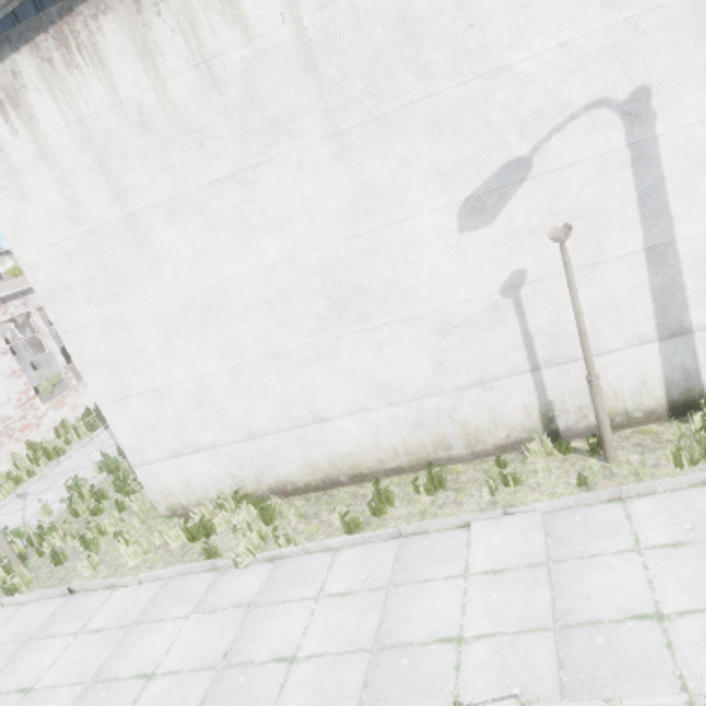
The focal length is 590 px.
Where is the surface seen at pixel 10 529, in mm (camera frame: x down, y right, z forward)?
(4239, -8076, 14302)

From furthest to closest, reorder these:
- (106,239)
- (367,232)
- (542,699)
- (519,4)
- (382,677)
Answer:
(106,239) → (367,232) → (519,4) → (382,677) → (542,699)

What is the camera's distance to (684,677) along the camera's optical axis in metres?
4.68

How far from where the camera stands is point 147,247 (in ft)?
31.3

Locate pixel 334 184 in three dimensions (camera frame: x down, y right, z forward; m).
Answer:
(-2.31, -0.23, 8.55)

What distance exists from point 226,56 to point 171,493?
7349mm

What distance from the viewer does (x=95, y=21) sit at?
8.59 m

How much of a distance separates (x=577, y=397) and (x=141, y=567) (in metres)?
7.72

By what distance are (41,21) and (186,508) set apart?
7894 millimetres

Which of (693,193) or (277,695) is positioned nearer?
(277,695)

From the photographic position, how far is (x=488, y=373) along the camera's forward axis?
8.93 m

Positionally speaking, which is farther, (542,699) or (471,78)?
(471,78)

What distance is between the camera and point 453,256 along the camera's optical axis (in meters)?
8.48

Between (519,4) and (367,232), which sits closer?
(519,4)

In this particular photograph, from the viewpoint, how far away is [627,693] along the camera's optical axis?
4.73m

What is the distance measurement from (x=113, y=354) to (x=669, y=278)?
8.76m

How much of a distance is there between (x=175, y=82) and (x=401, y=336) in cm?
467

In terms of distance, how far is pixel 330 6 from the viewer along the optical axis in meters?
7.84

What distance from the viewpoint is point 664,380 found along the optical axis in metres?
8.34

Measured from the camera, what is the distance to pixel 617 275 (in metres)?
8.03

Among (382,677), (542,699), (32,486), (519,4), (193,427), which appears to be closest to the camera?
(542,699)

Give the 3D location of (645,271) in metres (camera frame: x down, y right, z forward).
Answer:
(-1.08, 3.99, 7.93)

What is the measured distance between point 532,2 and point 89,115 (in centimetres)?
619
